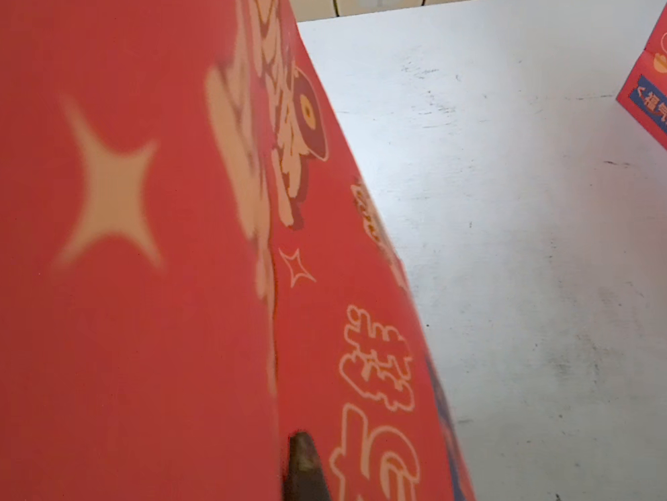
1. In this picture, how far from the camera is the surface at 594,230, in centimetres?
Roughly 40.7 centimetres
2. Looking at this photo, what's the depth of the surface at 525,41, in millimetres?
Roughly 559 millimetres
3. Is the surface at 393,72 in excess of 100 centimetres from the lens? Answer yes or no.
No
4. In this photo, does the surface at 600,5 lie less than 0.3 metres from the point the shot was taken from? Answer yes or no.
No
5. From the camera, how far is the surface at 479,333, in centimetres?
Roughly 36.4 centimetres
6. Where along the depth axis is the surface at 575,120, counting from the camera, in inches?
Roughly 18.9 inches
